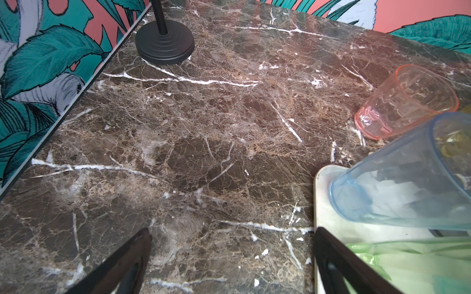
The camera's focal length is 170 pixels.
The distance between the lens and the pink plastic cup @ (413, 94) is 10.7 in.
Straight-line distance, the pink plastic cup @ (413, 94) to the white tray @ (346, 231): 9.4 in.
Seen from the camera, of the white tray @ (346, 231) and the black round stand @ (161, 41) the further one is the black round stand.
